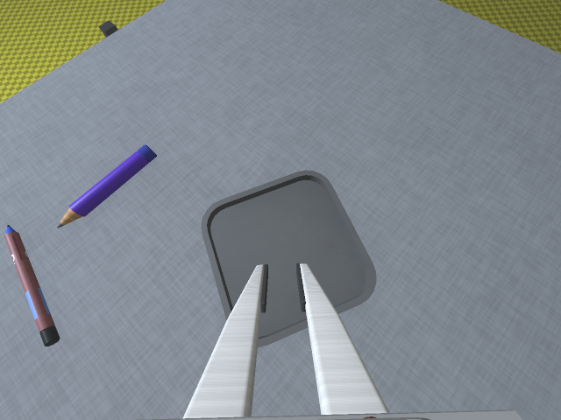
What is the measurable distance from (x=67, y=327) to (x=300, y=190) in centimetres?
23.0

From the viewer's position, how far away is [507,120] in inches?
9.75

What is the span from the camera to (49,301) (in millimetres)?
198

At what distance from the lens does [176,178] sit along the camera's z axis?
0.771 ft

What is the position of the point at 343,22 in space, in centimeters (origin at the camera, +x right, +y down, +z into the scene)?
(8.4, -25.2, 30.8)

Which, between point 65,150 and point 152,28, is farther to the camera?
point 152,28

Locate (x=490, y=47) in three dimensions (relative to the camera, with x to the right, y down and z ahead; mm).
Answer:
(260, -201, 285)

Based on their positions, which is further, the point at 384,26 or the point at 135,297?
the point at 384,26

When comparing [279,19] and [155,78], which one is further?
[279,19]

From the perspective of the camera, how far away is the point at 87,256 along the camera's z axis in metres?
0.210

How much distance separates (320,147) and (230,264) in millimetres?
148

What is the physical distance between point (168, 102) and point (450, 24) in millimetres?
373

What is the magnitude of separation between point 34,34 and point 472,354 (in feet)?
9.716

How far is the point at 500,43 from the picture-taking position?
0.941 feet

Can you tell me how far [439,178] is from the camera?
0.744ft

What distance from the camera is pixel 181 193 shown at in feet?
0.752

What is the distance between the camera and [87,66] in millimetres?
294
